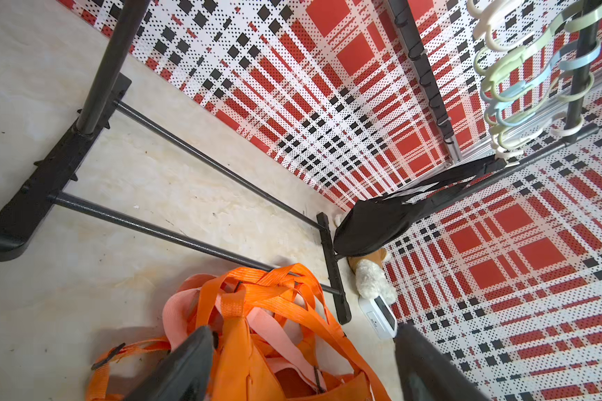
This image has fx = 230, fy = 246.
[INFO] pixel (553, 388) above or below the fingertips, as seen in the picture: below
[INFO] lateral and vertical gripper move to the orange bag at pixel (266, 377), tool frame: 3.9 cm left, 17.6 cm down
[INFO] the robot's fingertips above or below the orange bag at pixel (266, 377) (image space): above
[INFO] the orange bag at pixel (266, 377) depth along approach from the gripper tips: 8.1 cm
